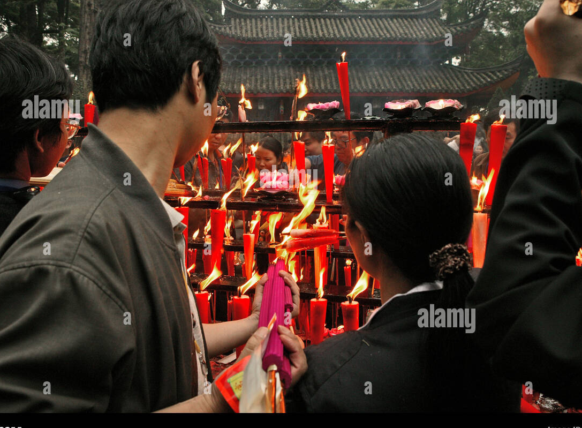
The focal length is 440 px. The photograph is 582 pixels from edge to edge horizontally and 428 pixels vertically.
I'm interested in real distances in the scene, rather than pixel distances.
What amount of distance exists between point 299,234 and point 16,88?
137 cm

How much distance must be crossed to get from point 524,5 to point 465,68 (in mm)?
10354

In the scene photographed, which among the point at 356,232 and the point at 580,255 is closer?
the point at 356,232

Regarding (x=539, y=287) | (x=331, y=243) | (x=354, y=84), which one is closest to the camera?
(x=539, y=287)

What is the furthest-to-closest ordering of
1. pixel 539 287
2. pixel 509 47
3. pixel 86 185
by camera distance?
pixel 509 47
pixel 86 185
pixel 539 287

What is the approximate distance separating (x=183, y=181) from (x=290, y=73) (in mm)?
14421

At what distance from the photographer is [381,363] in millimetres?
1154

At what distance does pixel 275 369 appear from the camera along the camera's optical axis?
1.00 meters

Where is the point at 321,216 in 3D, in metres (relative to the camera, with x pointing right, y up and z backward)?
(0.19, -0.01, -2.81)

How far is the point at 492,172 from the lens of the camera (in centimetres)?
238

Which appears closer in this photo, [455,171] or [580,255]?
[455,171]

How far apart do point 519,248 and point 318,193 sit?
6.40 feet

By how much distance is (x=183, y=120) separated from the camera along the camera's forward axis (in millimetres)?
1327

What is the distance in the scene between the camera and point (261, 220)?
4.04m

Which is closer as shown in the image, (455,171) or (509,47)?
(455,171)

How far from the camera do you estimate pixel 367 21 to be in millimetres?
17775

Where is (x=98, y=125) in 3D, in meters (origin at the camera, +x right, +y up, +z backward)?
(-0.57, 0.26, -1.29)

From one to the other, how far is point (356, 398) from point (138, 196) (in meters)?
0.77

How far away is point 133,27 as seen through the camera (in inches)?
48.1

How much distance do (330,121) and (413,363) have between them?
163cm

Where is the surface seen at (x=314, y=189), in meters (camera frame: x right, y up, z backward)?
(0.14, 0.15, -2.67)

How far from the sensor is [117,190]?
1.13 m

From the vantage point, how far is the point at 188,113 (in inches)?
52.5
